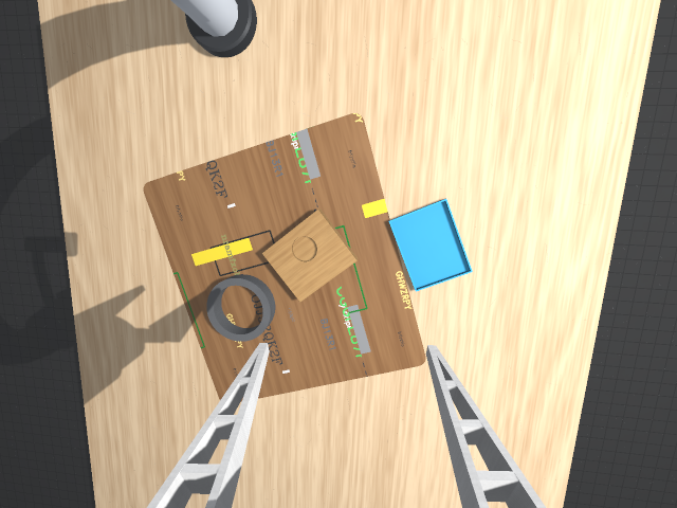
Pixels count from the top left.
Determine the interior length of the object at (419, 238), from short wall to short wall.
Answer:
10.3 centimetres.
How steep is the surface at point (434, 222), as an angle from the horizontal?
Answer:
0 deg.
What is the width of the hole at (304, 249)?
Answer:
3.6 centimetres.
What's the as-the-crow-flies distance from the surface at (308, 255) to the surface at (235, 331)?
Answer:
16.6 centimetres.
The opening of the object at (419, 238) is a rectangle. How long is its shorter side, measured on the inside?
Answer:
7.7 centimetres.
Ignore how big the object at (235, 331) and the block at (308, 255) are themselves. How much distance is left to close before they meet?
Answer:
3.4 centimetres.
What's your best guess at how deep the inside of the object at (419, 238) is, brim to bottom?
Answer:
0.8 centimetres.
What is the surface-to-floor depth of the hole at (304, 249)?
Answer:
0.5 centimetres.
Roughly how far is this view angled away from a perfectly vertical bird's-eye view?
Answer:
12 deg.
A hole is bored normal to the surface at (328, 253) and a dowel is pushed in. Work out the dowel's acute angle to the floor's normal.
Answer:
0 deg.
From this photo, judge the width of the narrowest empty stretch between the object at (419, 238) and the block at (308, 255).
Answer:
6.0 centimetres.
